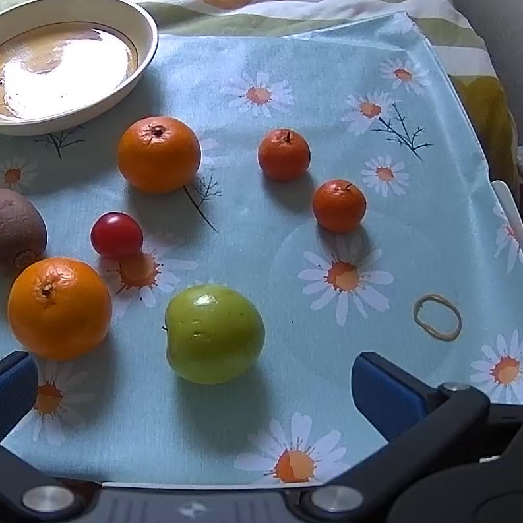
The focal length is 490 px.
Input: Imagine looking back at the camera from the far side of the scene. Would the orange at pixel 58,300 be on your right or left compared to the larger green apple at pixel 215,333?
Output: Right.
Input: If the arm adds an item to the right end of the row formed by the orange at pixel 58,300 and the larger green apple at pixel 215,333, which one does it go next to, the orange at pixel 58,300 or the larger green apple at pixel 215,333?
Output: The larger green apple.
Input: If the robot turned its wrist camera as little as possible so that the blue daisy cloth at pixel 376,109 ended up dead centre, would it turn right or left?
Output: Right.
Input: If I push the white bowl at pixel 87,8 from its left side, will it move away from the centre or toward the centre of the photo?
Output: Toward the centre.
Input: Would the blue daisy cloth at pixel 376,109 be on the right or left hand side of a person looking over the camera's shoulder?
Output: Right.
